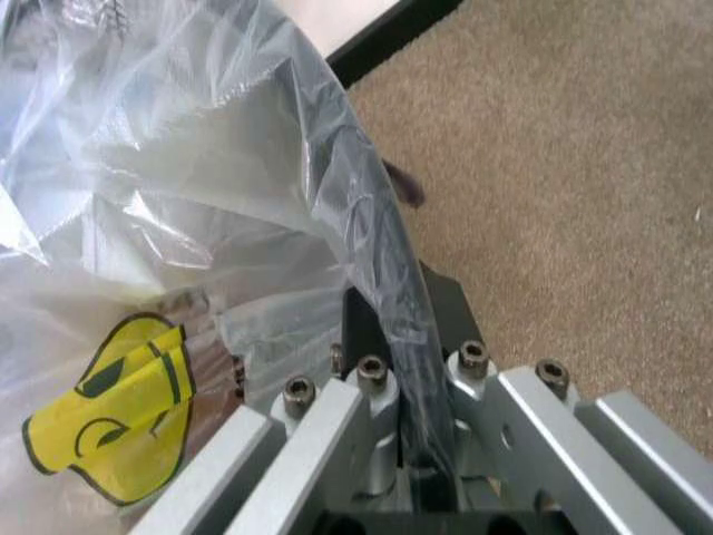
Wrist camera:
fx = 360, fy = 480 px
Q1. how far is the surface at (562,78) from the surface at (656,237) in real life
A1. 15.6 cm.

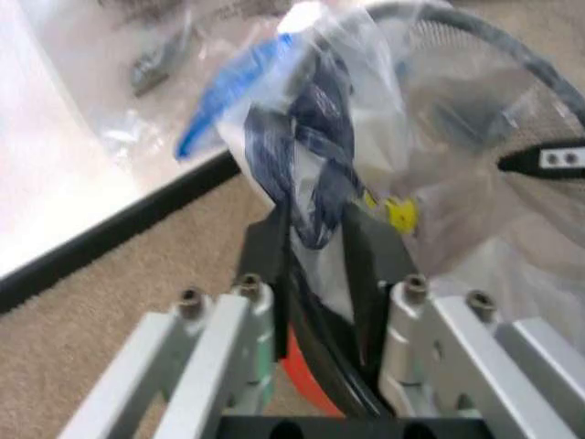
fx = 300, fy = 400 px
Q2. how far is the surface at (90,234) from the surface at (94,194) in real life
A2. 5.4 cm.

